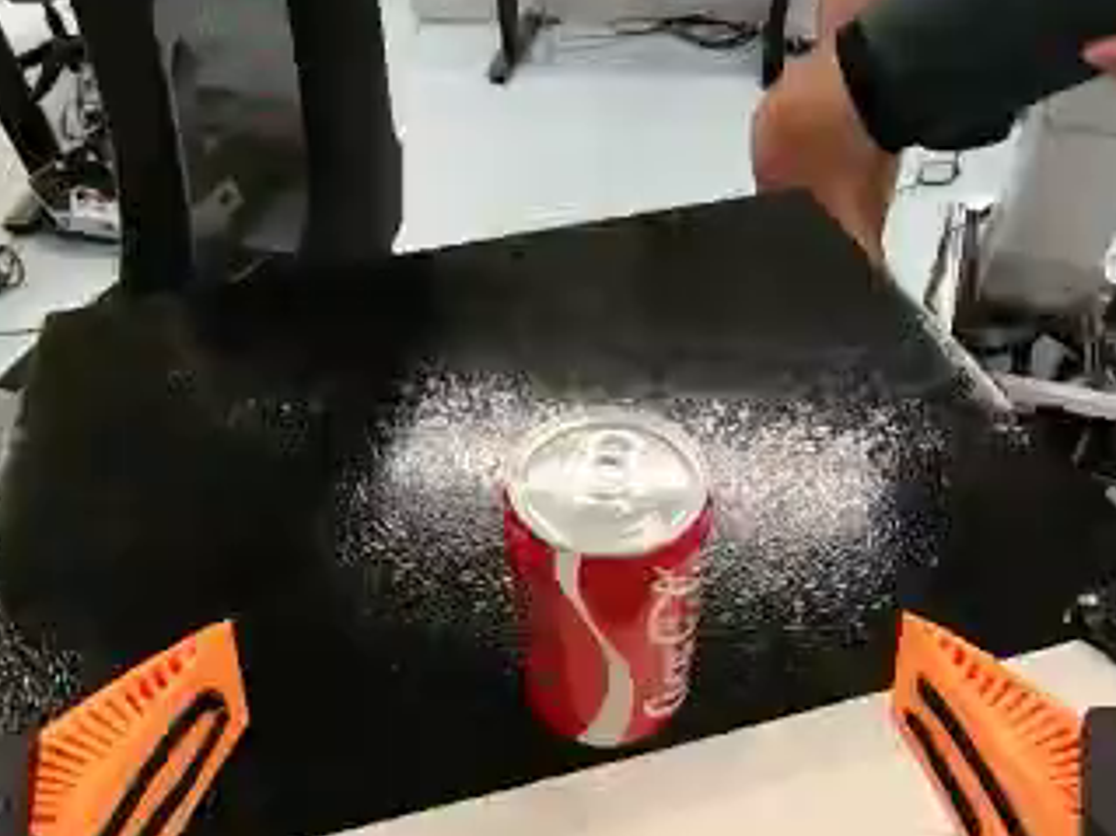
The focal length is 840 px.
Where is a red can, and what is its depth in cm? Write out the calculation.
Position in the image: (610, 585)
Edges: (515, 586), (700, 571)
Apparent size = √((700 − 515)² + (586 − 571)²) = 186 px
Physical size ≈ 5.0 cm
Distance from the camera = focal length × physical size / apparent size = 840 × 5.0 / 186 = 22.6 cm
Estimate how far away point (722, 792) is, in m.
0.266
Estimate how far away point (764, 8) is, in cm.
284.9
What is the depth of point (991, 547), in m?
0.329
